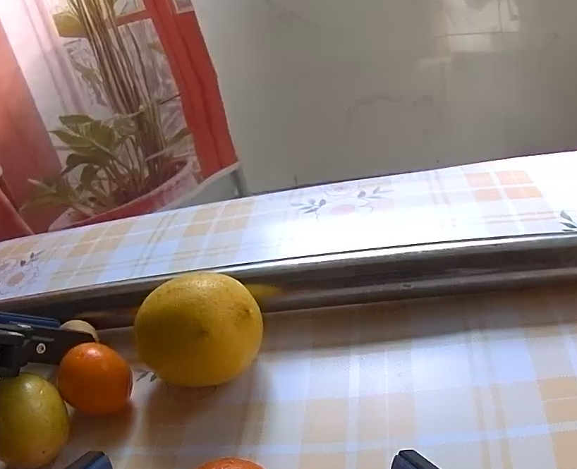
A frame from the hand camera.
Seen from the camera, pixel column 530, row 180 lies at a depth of 14in.
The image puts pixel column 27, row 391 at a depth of 8in.
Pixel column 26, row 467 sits 8in from the camera.
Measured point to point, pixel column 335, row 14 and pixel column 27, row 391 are 47in apart.
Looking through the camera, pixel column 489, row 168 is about 15in away.
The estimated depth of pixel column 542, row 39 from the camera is 47in.
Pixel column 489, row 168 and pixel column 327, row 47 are 38in apart.
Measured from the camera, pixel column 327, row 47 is 50in away.
